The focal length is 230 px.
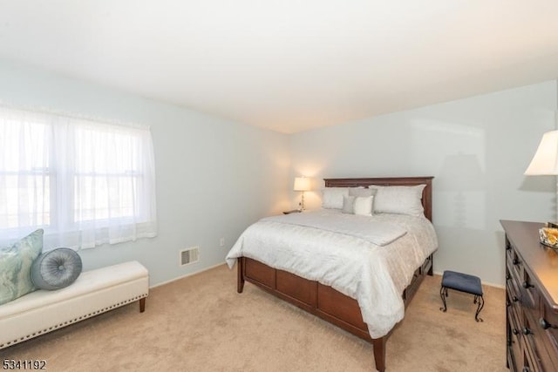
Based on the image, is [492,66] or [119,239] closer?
[492,66]

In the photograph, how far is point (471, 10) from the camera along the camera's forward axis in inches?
55.2

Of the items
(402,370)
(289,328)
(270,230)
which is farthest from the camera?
(270,230)

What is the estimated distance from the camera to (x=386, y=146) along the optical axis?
11.7ft

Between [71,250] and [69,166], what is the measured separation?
0.83m

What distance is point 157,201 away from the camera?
9.62 ft

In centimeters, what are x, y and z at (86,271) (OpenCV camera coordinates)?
(-199, 88, 237)

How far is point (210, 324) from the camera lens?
2.07 m

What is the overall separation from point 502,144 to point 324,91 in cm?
218

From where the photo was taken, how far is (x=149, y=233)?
282cm

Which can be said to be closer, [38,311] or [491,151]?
[38,311]

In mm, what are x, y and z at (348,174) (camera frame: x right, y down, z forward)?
(1209, -198, 3986)

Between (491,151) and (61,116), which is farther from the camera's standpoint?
(491,151)

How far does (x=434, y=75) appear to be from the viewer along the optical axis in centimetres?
225

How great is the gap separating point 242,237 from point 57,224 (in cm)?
180

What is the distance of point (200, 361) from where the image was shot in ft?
5.41

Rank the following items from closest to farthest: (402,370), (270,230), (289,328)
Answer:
(402,370) → (289,328) → (270,230)

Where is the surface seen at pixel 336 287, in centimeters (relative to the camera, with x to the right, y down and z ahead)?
(44, 78, 174)

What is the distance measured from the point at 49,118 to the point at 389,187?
3.88 meters

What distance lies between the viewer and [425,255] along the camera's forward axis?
7.63 ft

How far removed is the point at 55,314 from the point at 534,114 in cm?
494

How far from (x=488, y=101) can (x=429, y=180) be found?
1122 millimetres

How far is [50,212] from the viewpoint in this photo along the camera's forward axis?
219 centimetres
